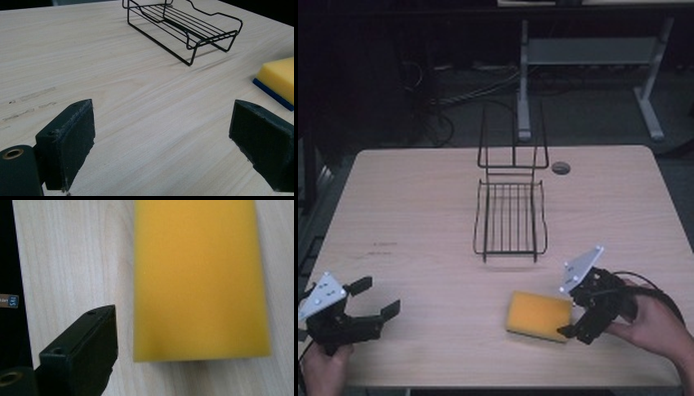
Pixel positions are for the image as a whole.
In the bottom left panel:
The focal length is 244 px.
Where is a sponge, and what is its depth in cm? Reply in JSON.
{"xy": [200, 261], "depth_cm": 13.1}
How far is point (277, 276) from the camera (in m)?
0.164
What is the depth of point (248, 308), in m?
0.125
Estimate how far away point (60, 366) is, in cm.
6.3
